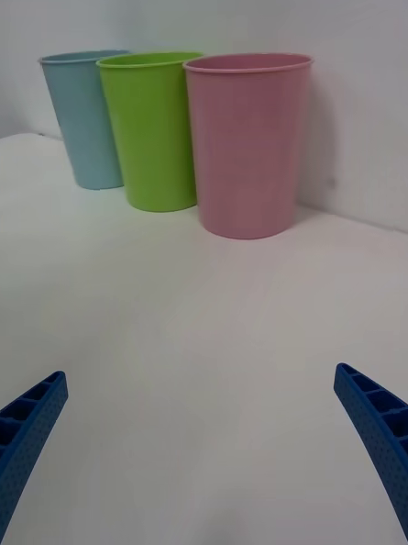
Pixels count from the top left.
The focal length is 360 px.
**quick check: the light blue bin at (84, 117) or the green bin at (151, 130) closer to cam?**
The green bin

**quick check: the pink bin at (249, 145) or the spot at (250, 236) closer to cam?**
The pink bin at (249, 145)

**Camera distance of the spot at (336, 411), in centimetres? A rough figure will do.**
30 cm

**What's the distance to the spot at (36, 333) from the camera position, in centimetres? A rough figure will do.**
39 cm

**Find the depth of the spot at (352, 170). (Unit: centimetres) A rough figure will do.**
54 cm

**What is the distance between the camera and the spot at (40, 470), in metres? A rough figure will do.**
0.27 m

